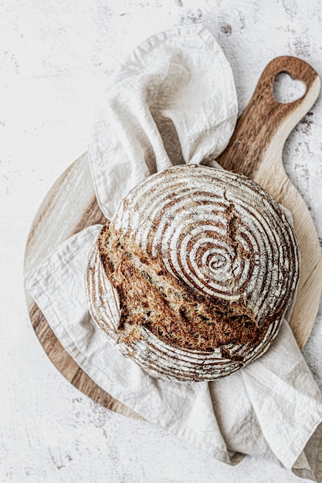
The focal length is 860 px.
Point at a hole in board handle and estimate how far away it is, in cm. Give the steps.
Pixel: (288, 89)
Endpoints: (272, 86), (305, 92)
Span in pixels = sqrt((305 - 272)^2 + (92 - 86)^2) = 34 px
Real span: about 3.6 cm
Depth = focal length * real span / span in pixels = 860 * 3.6 / 34 = 91.1 cm
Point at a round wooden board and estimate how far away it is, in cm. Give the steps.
Pixel: (42, 241)
Endpoints: (61, 176), (84, 393)
Span in pixels = sqrt((84 - 61)^2 + (393 - 176)^2) = 218 px
Real span: about 23.3 cm
Depth = focal length * real span / span in pixels = 860 * 23.3 / 218 = 91.9 cm
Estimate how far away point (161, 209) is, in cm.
81.7
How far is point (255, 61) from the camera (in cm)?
93.9
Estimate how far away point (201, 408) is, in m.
0.890
